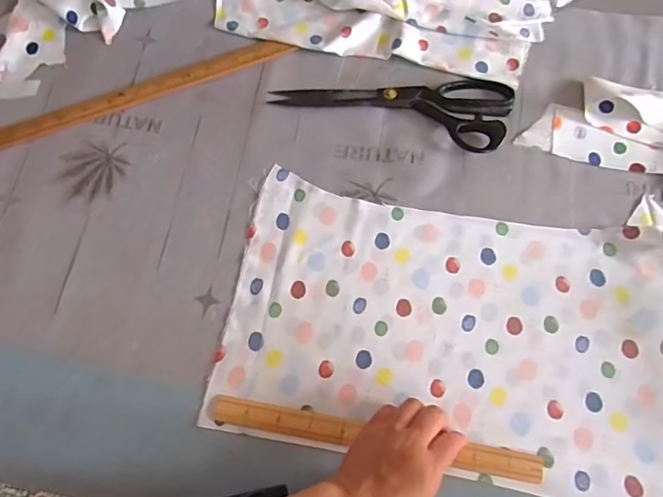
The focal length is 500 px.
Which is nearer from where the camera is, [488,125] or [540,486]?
[540,486]

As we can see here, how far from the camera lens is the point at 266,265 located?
57.0cm

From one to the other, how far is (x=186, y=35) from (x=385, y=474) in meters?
0.601

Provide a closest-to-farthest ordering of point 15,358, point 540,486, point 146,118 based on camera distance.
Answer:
1. point 540,486
2. point 15,358
3. point 146,118

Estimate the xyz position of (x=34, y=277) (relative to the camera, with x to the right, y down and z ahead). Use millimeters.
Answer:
(-346, 34, 577)

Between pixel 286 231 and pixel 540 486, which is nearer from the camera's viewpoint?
pixel 540 486

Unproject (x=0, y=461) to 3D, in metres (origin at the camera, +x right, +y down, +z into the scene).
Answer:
(-0.333, 0.214, 0.498)

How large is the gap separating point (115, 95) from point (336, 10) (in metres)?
0.316

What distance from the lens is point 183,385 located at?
532 mm

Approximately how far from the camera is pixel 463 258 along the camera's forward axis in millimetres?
564

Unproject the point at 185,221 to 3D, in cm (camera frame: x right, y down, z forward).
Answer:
(-17.5, -3.2, 59.3)

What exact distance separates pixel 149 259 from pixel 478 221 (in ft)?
1.269

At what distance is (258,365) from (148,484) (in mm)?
158

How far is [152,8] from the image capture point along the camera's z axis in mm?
693

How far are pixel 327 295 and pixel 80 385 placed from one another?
282 mm

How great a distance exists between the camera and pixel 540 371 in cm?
52.4

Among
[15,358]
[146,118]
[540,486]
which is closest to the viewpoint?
[540,486]

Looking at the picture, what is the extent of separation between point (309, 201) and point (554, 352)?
0.320 metres

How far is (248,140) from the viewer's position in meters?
0.627

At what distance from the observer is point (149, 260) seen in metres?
0.578

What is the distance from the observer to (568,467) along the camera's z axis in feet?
1.621

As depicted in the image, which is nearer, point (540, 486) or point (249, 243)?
point (540, 486)

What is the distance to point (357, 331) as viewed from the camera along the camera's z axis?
0.544 meters
